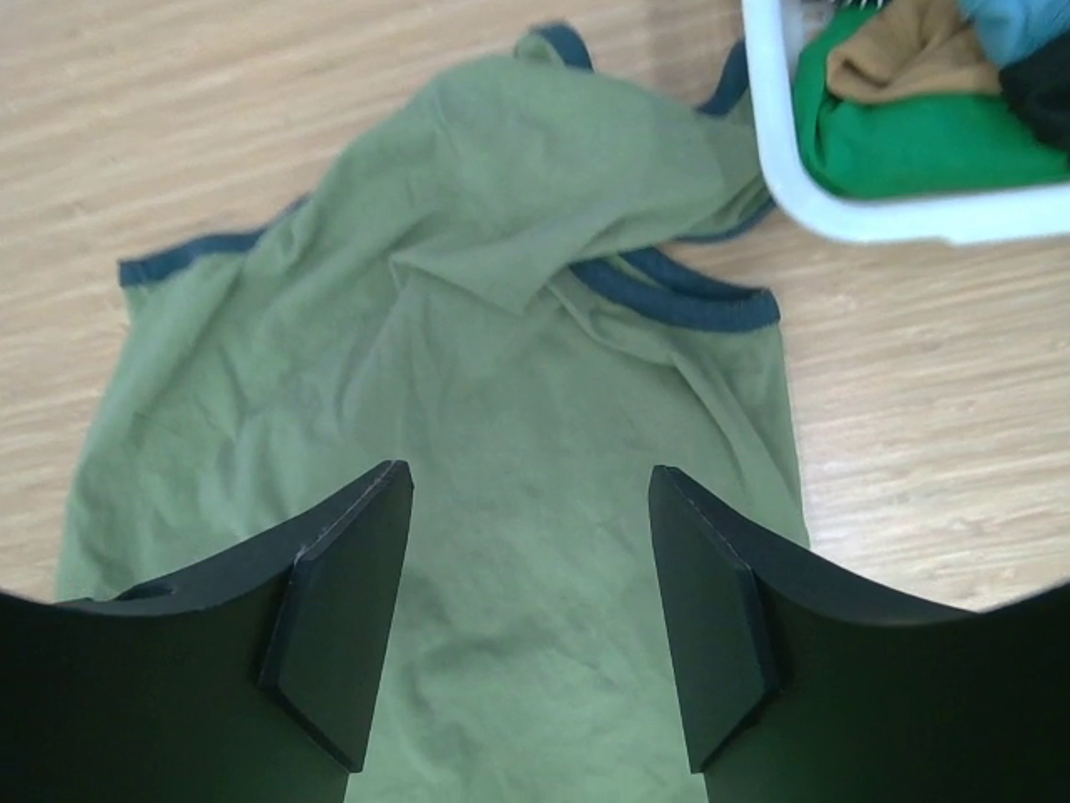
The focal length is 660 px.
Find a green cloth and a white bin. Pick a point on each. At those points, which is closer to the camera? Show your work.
Green cloth: at (407, 318), depth ≈ 36.9 cm
White bin: at (786, 176), depth ≈ 24.1 cm
Compare the depths: 24.1 < 36.9
Closer to the camera: white bin
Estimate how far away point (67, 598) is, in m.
0.394
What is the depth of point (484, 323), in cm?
36.3
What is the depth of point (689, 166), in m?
0.347
